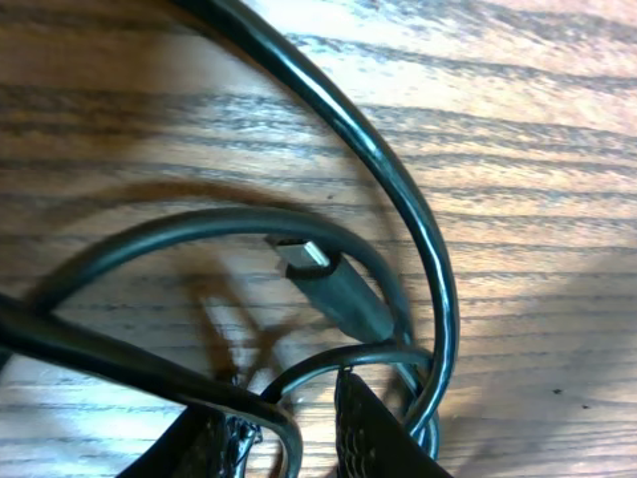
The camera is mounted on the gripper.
Query: distance from camera to the spot at pixel x=315, y=93?
A) 67 millimeters
B) 46 millimeters
Result: A
Query: Quick one: how much further out is the spot at pixel x=520, y=398 than the spot at pixel x=60, y=296?
A) 69 millimeters
B) 118 millimeters
Result: A
Query: Quick one: depth of the spot at pixel x=220, y=345?
A) 42 millimeters
B) 88 millimeters
C) 61 millimeters
D) 29 millimeters
Result: B
Query: I want to know how far the spot at pixel x=527, y=237 is from the camera.
A) 103 millimeters
B) 33 millimeters
C) 58 millimeters
D) 180 millimeters
Result: A
Query: Compute the depth of the spot at pixel x=384, y=199 in camera coordinates.
A) 84 millimeters
B) 56 millimeters
C) 37 millimeters
Result: A
Query: How far away from the viewer does the spot at pixel x=398, y=138 sit?
A) 79 millimeters
B) 159 millimeters
Result: A
